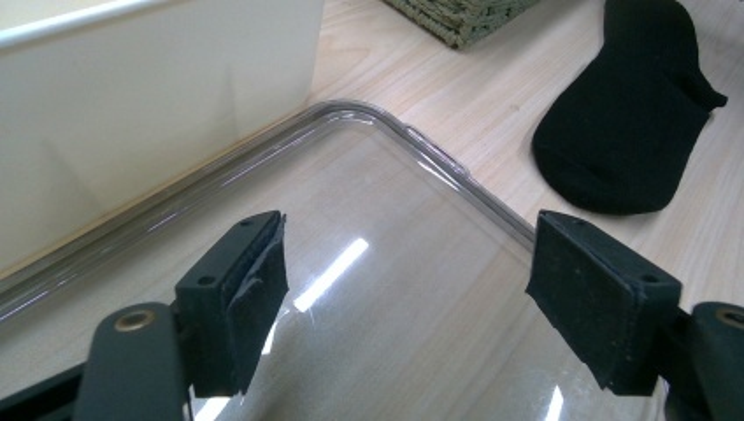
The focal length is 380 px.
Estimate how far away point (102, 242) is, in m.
0.14
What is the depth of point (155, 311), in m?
0.06
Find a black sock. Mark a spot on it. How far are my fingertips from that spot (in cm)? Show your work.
Where the fingertips would meet: pixel (407, 232), depth: about 11.2 cm
Black sock: pixel (625, 123), depth: about 22.5 cm
Forward = object depth - fingertip depth = 22.5 - 11.2 = 11.3 cm
Right of the fingertips: about 14.2 cm
Down from the fingertips: about -5.8 cm
Straight-line distance = sqrt(forward^2 + right^2 + down^2) = sqrt(11.3^2 + 14.2^2 + (-5.8)^2) = 19.1 cm
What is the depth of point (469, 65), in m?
0.24
